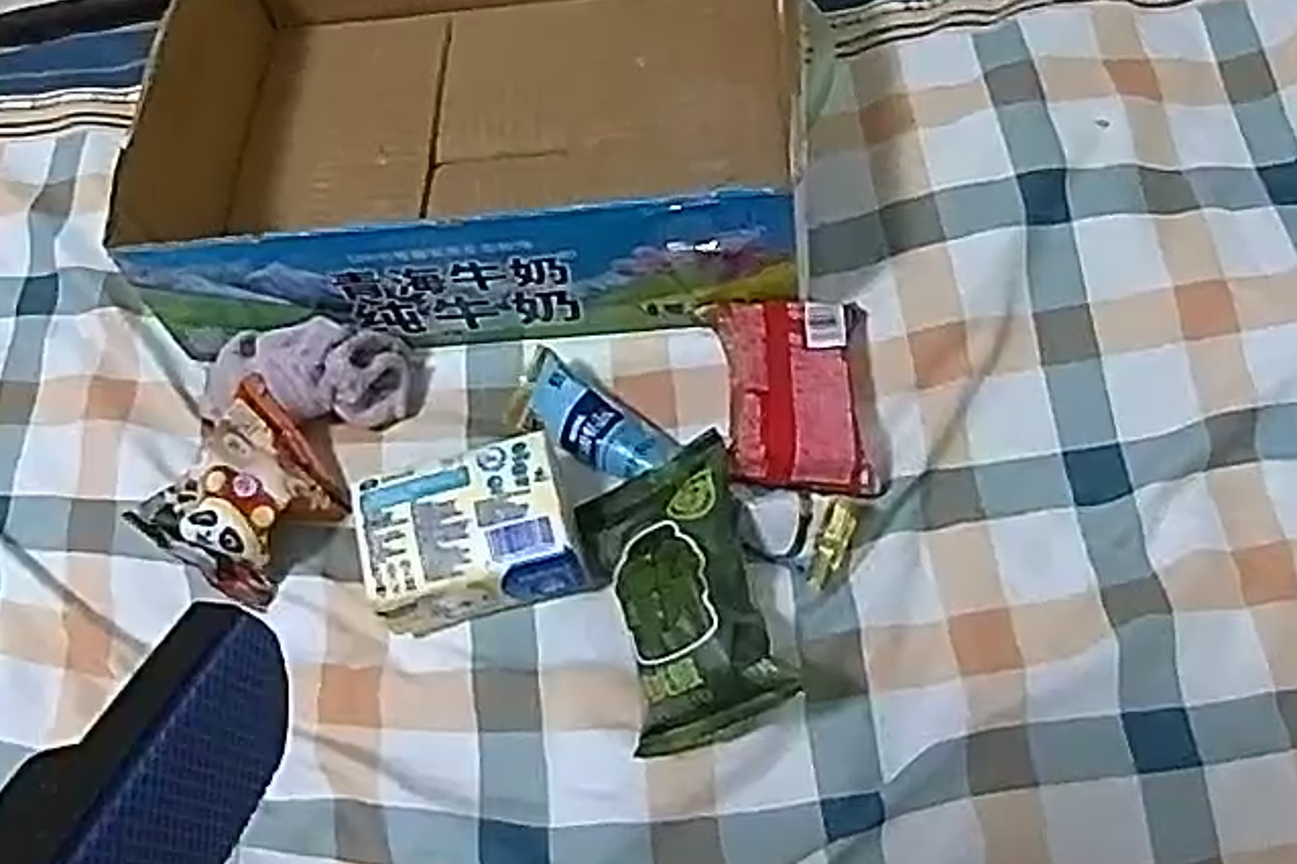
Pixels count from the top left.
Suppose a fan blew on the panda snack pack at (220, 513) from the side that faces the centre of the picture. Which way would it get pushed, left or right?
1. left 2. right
1.
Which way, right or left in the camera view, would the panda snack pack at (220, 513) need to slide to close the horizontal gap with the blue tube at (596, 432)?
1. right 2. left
1.
